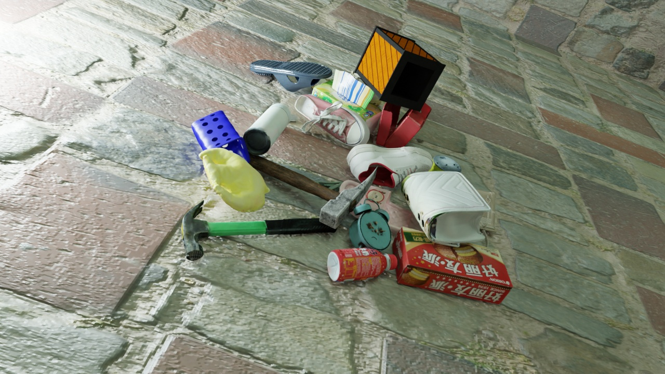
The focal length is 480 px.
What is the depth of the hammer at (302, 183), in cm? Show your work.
Edges: (249, 161), (375, 175)
Real size across the view ≈ 29.0 cm
Size in the image = sqrt((375 - 249)^2 + (175 - 161)^2) = 127 px
Distance from the camera = focal length * real size / size in the image = 480 * 29.0 / 127 = 109.6 cm
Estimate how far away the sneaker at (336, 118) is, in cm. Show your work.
Edges: (294, 107), (370, 134)
Real size across the view ≈ 21.8 cm
Size in the image = sqrt((370 - 294)^2 + (134 - 107)^2) = 81 px
Distance from the camera = focal length * real size / size in the image = 480 * 21.8 / 81 = 129.2 cm
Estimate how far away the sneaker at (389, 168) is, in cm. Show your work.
Edges: (346, 160), (432, 165)
Real size across the view ≈ 21.8 cm
Size in the image = sqrt((432 - 346)^2 + (165 - 160)^2) = 86 px
Distance from the camera = focal length * real size / size in the image = 480 * 21.8 / 86 = 121.7 cm
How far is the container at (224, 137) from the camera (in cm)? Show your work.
Edges: (211, 113), (248, 162)
Real size across the view ≈ 13.6 cm
Size in the image = sqrt((248 - 211)^2 + (162 - 113)^2) = 61 px
Distance from the camera = focal length * real size / size in the image = 480 * 13.6 / 61 = 107.0 cm
